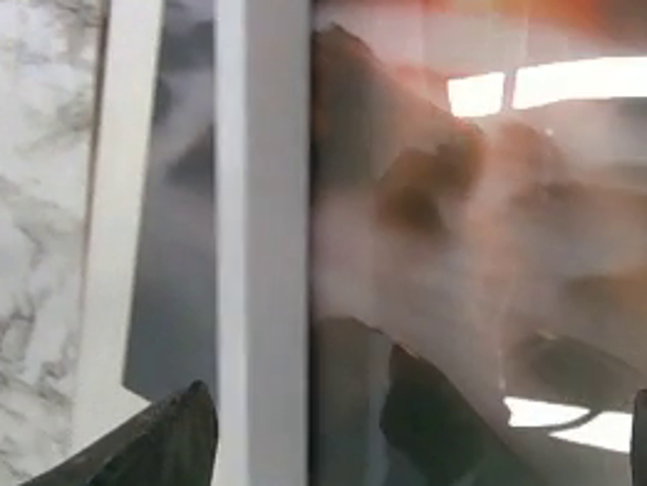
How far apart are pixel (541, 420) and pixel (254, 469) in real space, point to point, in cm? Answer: 8.7
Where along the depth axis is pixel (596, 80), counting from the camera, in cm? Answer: 22.5
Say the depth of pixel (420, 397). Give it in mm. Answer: 270
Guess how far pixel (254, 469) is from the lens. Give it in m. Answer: 0.284
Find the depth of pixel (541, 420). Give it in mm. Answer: 245
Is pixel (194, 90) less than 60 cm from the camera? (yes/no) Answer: Yes
